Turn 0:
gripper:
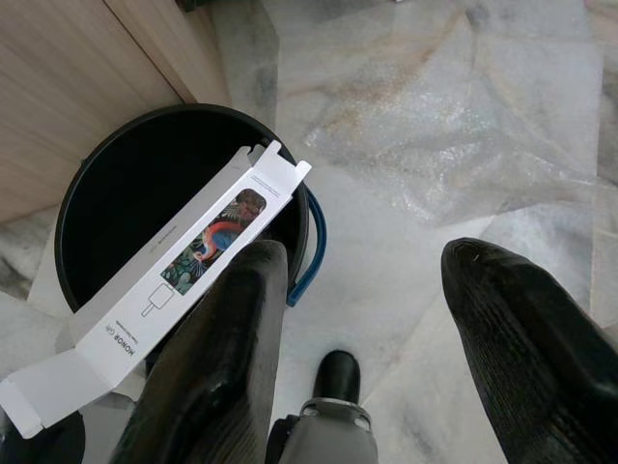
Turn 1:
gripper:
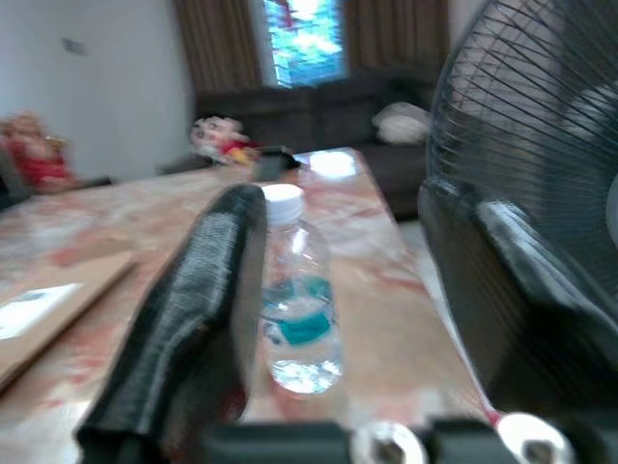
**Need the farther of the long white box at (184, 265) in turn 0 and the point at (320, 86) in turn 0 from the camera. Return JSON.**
{"answer": "point at (320, 86) in turn 0"}

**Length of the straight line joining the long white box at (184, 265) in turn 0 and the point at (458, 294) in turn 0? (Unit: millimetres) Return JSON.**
{"answer_mm": 385}

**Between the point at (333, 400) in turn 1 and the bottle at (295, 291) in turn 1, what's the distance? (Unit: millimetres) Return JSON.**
{"answer_mm": 86}

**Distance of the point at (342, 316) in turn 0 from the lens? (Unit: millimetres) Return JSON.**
{"answer_mm": 677}

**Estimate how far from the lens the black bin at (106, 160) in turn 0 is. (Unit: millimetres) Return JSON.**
{"answer_mm": 500}

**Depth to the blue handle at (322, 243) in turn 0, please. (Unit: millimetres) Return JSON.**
{"answer_mm": 498}

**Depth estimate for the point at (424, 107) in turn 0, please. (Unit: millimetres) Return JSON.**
{"answer_mm": 747}

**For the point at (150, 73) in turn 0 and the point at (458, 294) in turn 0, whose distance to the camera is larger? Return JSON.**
{"answer": "point at (150, 73) in turn 0"}

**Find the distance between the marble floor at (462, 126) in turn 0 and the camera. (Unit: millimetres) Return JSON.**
{"answer_mm": 733}

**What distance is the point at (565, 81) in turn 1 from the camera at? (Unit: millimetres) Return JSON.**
{"answer_mm": 260}

